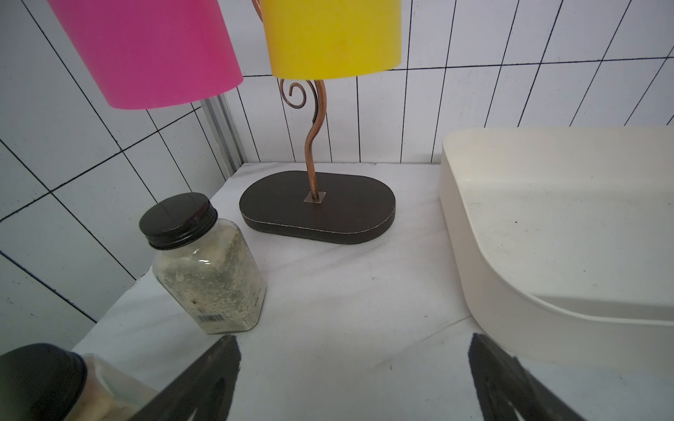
Is the distance from the camera to pixel (450, 140) greater than the distance to pixel (122, 75)? Answer yes or no.
yes

how far away is pixel (459, 347) from the camera in this shot
Close to 188 mm.

I want to know how far pixel (290, 161) is from pixel (141, 247).
It comes to 264 mm.

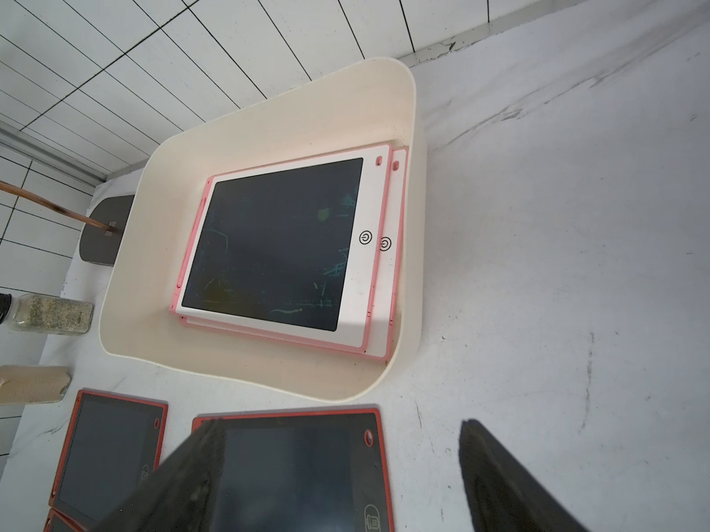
Is the distance from the camera to pixel (106, 307) greater than the distance to pixel (314, 334)? Answer yes or no.
yes

how far away is pixel (479, 64) from the camera in this shot
Close to 290 mm.

I want to know how far pixel (176, 204) is from pixel (297, 171).
It comes to 204 mm.

